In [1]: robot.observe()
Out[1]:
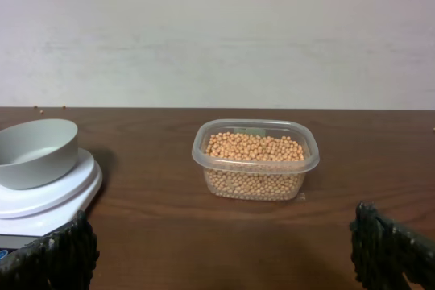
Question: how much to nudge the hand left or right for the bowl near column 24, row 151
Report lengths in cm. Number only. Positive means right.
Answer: -28.5

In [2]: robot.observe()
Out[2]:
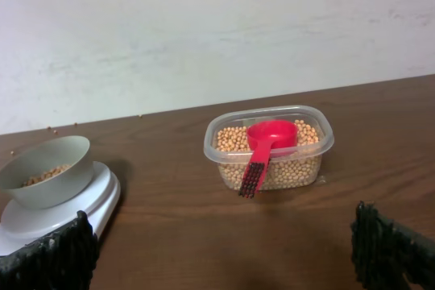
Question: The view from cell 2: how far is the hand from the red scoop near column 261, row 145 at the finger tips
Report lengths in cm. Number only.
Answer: 21.2

